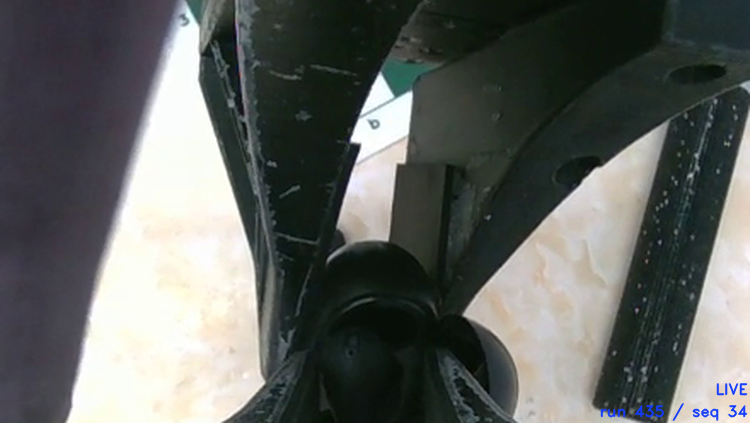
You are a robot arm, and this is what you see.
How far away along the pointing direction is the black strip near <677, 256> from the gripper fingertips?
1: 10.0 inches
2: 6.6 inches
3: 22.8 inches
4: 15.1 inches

2

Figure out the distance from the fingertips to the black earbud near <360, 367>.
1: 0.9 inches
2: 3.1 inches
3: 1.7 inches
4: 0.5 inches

4

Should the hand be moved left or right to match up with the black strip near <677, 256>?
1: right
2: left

1

